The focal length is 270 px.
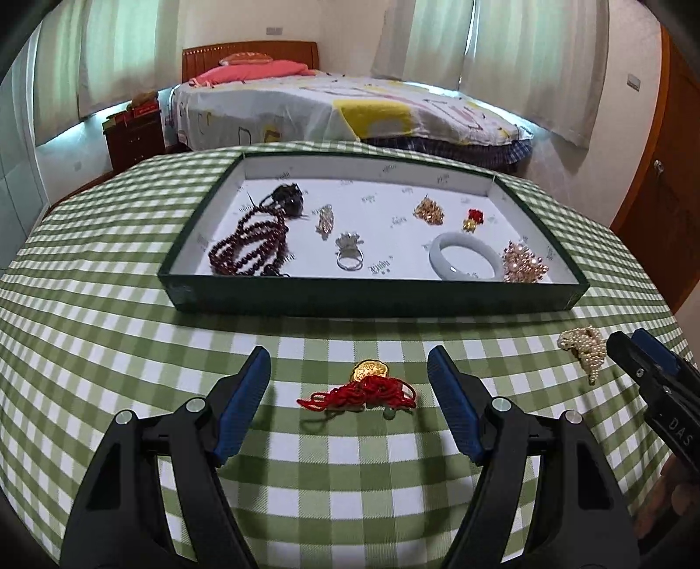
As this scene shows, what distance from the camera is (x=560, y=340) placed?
0.163m

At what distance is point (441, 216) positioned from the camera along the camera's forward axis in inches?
10.49

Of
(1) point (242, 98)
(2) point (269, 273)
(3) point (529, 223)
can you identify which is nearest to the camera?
(2) point (269, 273)

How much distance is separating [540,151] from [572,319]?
161.9cm

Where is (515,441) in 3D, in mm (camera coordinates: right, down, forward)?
(46, 45, 55)

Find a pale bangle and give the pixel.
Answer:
(464, 261)

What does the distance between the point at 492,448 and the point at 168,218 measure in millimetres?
313

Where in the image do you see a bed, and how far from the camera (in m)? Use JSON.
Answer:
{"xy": [350, 105], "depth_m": 0.449}

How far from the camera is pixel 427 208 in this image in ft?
0.874

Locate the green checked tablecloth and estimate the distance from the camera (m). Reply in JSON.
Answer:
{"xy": [350, 482], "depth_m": 0.100}

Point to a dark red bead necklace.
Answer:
(248, 245)

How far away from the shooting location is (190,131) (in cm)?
115.8

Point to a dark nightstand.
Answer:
(136, 137)

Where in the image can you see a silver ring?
(350,252)

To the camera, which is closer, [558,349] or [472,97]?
[558,349]

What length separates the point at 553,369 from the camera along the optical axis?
0.148m

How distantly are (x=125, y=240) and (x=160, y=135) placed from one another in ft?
6.320

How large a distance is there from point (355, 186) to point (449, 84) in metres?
1.726

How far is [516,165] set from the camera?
1.351 meters

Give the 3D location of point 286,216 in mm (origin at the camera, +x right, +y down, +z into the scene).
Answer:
(-59, -62, 242)

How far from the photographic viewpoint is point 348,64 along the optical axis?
6.238 feet

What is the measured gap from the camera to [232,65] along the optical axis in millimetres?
1393

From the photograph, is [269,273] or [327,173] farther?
[327,173]
